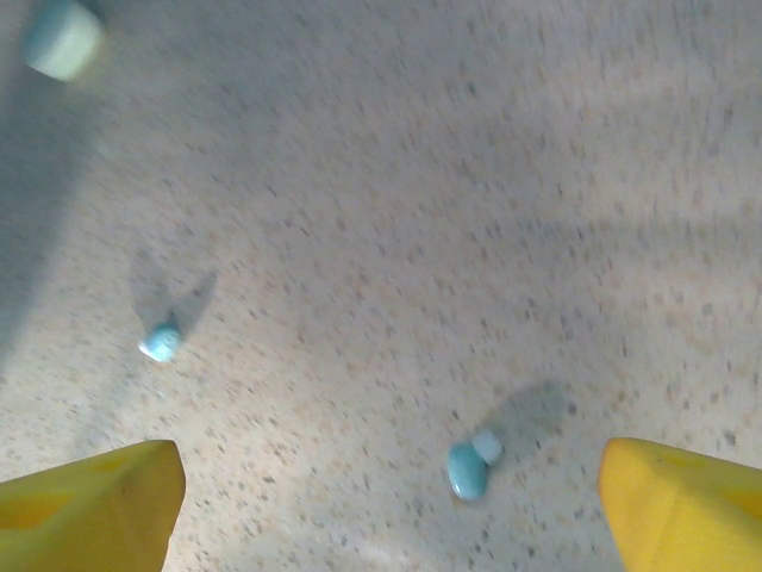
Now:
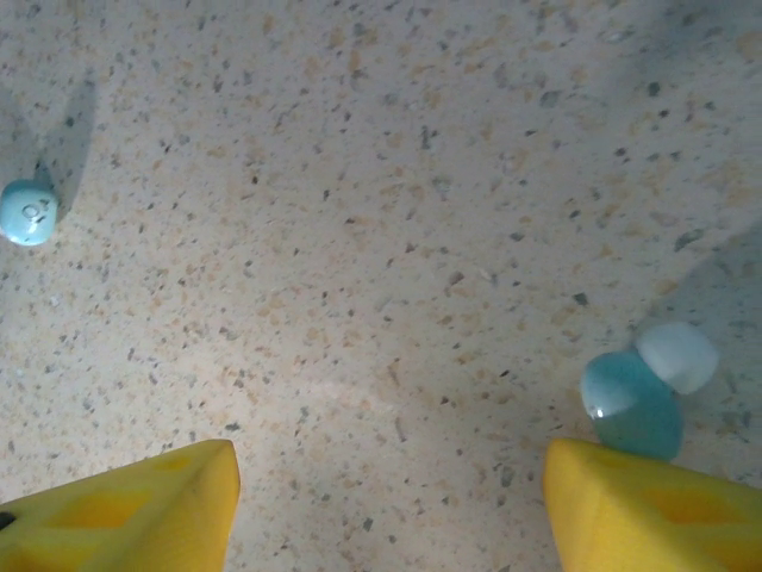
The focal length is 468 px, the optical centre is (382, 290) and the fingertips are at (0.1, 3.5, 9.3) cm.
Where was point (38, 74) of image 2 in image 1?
[182, 264]
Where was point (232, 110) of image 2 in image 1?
[294, 303]
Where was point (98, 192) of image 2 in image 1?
[206, 333]
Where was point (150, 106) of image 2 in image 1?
[247, 292]
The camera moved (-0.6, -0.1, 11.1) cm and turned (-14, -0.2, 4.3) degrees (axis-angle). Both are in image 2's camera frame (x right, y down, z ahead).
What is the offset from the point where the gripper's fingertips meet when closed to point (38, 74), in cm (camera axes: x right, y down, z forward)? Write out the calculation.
Same point in image 1: (182, 264)
Lens distortion: small
Corrected for the turn = (182, 264) rotated by (14, 0.2, -4.3) degrees = (170, 162)
Shift in x = 170 - 38 = 132 px
Pixels from centre = 170 - 382 = -212 px
Depth = (focal length · move right - pixels from centre · move ahead) / shift = (468 · (-0.6) - (-212) · 11.1) / 132 = (-280.8 - (-2353.2)) / 132 = 2072.4 / 132 = 15.7 cm
Right of the camera ≈ -11.7 cm
Down from the camera ≈ -7.4 cm
From the fingertips = (right, down, depth) - fingertips = (-11.7, -7.4, 15.7) - (0.1, 3.5, 9.3) = (-11.8, -10.9, 6.4) cm
Would closing now pinch that exact spot? no
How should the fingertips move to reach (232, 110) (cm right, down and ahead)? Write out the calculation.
Same point in image 1: (294, 303)
Lens distortion: small
Corrected for the turn = (294, 303) rotated by (14, 0.2, -4.3) degrees = (291, 194)
Shift in y = 194 - 110 = 84 px
Pixels from centre = 194 - 290 = -96 px
Depth = (focal length · move down - pixels from centre · move ahead) / shift = (468 · (-0.1) - (-96) · 11.1) / 84 = (-46.8 - (-1065.6)) / 84 = 1018.8 / 84 = 12.1 cm
Right of the camera = (x - centre x) · depth / focal length = (232 - 382) · 12.1 / 468 = -3.9 cm
Down from the camera = (y - centre y) · depth / focal length = (110 - 290) · 12.1 / 468 = -4.7 cm
From the fingertips = (right, down, depth) - fingertips = (-3.9, -4.7, 12.1) - (0.1, 3.5, 9.3) = (-4.0, -8.2, 2.8) cm
Would closing now pinch that exact spot? no
